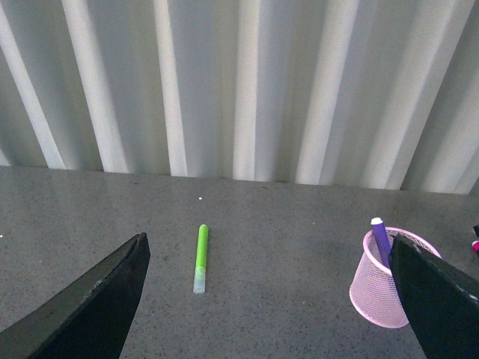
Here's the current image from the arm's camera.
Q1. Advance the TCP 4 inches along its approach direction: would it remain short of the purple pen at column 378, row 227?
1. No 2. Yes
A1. 2. Yes

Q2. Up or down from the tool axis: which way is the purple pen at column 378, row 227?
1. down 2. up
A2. 1. down

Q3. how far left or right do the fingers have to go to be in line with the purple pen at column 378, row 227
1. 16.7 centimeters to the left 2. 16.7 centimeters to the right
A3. 2. 16.7 centimeters to the right

